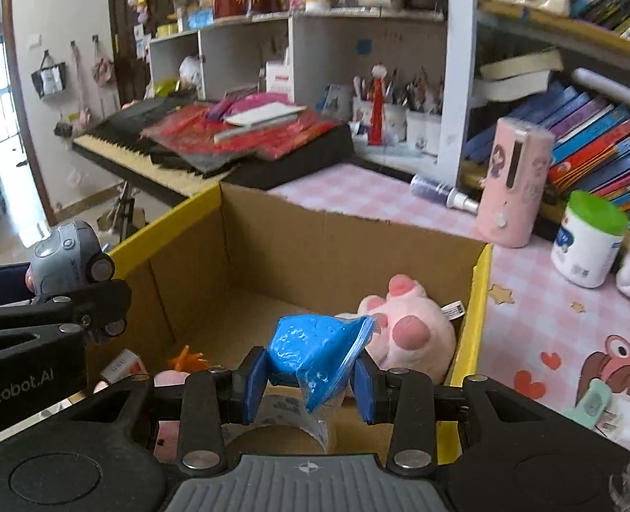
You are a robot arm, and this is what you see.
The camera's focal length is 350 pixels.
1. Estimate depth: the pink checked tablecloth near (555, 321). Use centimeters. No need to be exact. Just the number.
33
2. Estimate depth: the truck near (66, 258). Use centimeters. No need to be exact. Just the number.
13
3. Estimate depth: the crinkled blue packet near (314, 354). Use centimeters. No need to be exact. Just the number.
13
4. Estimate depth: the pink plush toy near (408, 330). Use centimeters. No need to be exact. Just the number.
22
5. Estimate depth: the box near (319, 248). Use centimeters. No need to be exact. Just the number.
30
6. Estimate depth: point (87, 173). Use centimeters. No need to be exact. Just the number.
214
